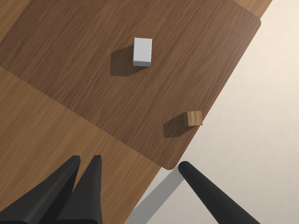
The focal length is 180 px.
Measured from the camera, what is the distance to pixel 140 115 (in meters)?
0.363

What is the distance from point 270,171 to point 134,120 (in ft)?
4.014

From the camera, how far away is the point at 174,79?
14.60 inches

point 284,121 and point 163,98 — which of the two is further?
point 284,121

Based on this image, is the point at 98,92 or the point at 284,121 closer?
the point at 98,92

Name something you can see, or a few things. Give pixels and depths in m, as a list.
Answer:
- block [142, 52]: 0.340 m

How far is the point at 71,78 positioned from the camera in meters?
0.359

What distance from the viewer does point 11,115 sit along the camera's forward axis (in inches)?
13.77

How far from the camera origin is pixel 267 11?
1.225 m

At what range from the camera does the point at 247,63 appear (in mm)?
1200

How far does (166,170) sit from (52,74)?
951 millimetres

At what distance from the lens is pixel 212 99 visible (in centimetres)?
37.3

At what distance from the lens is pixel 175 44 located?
0.374 metres

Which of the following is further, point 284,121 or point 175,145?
point 284,121

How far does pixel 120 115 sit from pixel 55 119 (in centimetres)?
13.1

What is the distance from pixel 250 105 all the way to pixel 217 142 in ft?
1.102

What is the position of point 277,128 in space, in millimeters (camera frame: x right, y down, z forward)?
(865, 112, 1191)

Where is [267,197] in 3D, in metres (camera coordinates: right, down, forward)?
(0.776, 0.566, 1.165)
